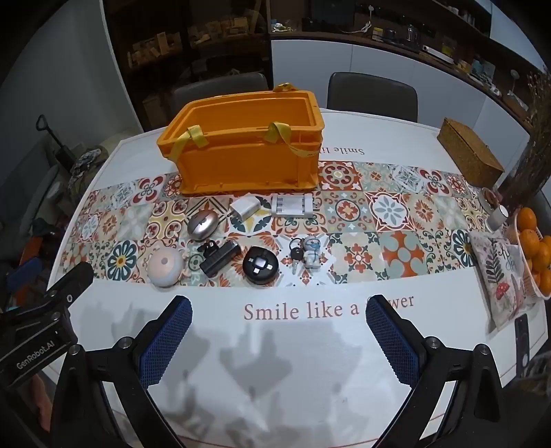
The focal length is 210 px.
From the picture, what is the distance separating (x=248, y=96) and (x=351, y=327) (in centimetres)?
49.3

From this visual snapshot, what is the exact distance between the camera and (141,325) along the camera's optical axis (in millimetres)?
285

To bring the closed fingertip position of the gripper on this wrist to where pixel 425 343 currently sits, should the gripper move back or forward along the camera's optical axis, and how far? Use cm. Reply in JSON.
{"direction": "back", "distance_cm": 6.6}

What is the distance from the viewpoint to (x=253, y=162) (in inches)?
14.28

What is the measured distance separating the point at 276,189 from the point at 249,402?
1.217 feet

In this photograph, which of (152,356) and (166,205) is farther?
(166,205)

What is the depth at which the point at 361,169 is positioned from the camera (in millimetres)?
452

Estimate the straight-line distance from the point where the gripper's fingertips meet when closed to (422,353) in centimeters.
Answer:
8.9

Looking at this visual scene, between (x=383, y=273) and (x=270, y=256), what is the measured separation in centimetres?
19.0

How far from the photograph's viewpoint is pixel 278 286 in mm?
319

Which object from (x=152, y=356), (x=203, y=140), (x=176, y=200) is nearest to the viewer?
(x=152, y=356)

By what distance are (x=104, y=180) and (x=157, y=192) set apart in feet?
0.980

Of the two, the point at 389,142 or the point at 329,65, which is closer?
the point at 389,142

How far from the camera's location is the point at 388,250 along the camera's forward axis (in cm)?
34.1

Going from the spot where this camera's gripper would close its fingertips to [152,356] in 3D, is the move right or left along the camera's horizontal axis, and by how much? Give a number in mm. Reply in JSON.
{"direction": "left", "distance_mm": 54}

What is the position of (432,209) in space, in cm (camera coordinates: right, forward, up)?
(34.9, 38.7, 6.3)

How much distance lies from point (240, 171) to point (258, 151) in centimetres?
6.3

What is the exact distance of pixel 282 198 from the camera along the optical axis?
1.300ft

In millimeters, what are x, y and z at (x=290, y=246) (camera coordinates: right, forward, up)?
(20, 354, -15)

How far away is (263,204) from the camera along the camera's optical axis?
0.405 m

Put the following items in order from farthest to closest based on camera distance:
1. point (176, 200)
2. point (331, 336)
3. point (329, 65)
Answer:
point (329, 65), point (176, 200), point (331, 336)

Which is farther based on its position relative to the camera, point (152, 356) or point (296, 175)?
point (296, 175)

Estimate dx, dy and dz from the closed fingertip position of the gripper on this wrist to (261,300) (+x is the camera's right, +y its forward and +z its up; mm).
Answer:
(-27, 180, -58)

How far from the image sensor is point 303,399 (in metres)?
0.230

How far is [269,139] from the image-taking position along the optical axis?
304mm

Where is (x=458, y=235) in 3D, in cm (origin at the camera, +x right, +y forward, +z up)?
(40.3, 34.8, 0.5)

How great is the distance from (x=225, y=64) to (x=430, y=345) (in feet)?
5.135
